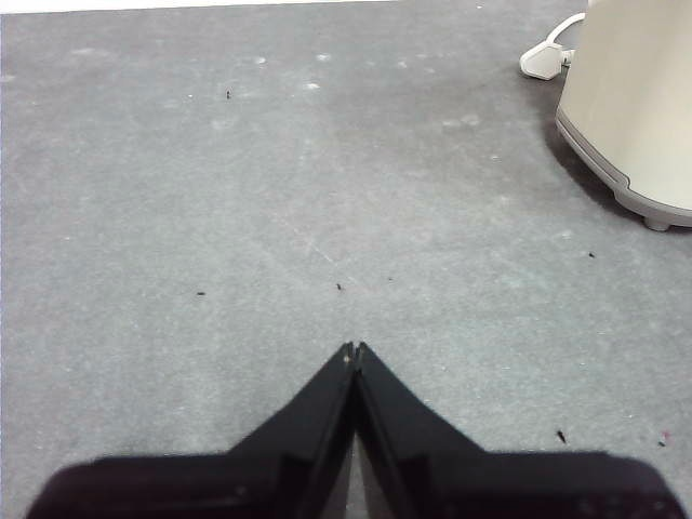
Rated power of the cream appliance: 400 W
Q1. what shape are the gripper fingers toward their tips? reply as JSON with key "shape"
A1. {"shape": "tapered"}

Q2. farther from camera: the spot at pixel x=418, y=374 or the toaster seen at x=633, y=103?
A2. The toaster seen at x=633, y=103.

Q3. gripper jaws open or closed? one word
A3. Closed

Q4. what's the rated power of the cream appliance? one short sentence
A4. The cream appliance is rated at 400 W.

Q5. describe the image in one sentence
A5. A black gripper over a mostly bare, speckled grey surface, with part of a cream appliance and a white plug at the top right.

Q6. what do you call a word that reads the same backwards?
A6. A palindrome

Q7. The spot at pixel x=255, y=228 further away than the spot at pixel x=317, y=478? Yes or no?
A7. Yes.

